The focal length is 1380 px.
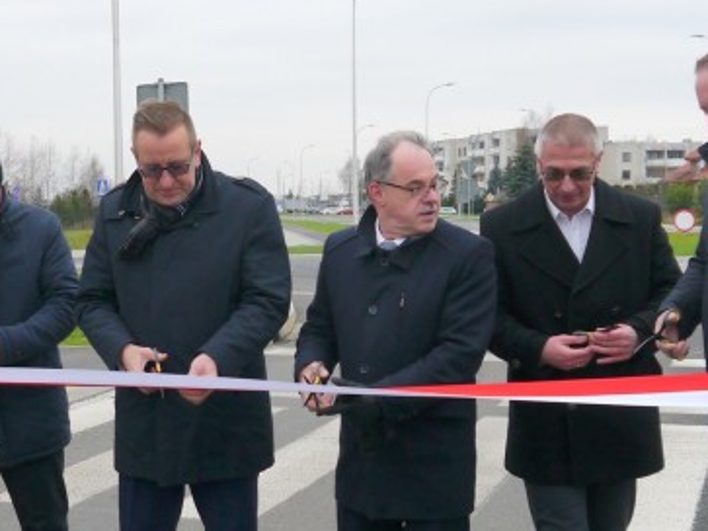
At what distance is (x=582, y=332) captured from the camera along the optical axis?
453cm

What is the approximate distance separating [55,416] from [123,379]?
2.39ft

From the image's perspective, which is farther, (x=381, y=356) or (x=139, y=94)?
(x=139, y=94)

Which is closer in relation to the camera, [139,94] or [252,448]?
[252,448]

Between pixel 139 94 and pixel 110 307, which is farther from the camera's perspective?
pixel 139 94

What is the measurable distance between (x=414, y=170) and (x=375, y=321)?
1.60ft

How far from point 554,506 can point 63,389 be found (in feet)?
6.13

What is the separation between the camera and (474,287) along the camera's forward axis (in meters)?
4.34

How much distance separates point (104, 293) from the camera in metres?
4.79

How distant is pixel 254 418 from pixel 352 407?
515 millimetres

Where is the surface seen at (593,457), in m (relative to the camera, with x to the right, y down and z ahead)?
(0.76, 0.61, 4.47)

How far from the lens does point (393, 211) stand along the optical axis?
14.3ft

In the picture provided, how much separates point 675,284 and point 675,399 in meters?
0.76

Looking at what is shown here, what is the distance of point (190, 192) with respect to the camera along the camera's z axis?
4.61 meters

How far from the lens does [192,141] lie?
454 centimetres

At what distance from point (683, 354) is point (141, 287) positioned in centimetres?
179

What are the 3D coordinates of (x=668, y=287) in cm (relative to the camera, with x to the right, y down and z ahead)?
(104, 8, 473)

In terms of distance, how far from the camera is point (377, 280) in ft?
14.5

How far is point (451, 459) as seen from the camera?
4.34 metres

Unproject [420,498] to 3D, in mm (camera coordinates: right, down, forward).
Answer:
(204, 721, 4293)

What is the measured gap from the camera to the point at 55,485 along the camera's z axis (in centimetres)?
504
